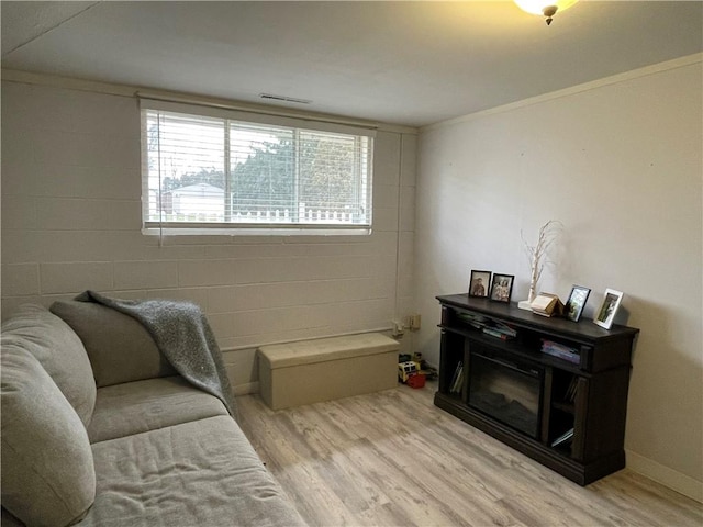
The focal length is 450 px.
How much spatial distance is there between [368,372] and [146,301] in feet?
5.63

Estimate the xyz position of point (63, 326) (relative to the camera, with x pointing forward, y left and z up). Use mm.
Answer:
(2229, 1433, -314)

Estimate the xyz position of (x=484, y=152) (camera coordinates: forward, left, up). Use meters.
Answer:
(3.41, -1.01, 0.85)

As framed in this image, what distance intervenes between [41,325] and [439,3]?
2.20 metres

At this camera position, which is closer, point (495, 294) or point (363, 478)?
point (363, 478)

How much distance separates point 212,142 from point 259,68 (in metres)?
0.90

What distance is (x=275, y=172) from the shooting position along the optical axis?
3.48 meters

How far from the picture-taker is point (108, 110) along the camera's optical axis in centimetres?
287

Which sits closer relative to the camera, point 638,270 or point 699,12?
point 699,12

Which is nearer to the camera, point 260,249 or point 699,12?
point 699,12

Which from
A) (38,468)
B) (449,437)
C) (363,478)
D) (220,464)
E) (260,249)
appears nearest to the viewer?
(38,468)

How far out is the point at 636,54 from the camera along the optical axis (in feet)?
7.23

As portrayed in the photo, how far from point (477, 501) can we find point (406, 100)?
97.6 inches

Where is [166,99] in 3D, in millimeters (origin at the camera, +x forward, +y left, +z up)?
(2984, 1232, 1093)

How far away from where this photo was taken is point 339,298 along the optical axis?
12.5 ft

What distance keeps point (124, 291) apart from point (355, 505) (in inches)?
79.0

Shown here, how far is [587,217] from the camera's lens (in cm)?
274

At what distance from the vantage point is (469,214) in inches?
141

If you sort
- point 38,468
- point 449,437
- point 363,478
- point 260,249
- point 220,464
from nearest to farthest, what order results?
point 38,468 → point 220,464 → point 363,478 → point 449,437 → point 260,249

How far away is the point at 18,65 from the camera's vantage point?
251cm

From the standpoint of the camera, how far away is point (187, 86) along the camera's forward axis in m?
2.87

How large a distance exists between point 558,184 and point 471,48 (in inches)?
47.2

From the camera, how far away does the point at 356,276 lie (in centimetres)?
387
